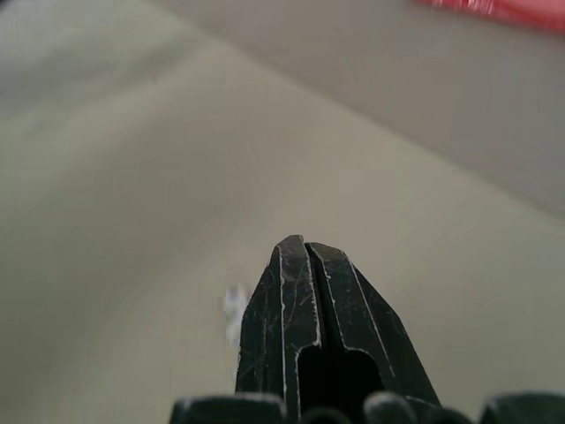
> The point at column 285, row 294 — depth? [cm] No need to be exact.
Close to 7 cm.
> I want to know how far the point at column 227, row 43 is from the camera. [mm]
Somewhere near 325 mm.
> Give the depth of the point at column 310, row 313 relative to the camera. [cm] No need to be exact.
Looks like 6 cm.
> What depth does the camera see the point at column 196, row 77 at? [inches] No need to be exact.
12 in from the camera.
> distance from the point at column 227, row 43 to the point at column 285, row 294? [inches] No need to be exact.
Looks like 13 in.
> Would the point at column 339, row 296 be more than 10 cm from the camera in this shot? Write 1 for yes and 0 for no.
0
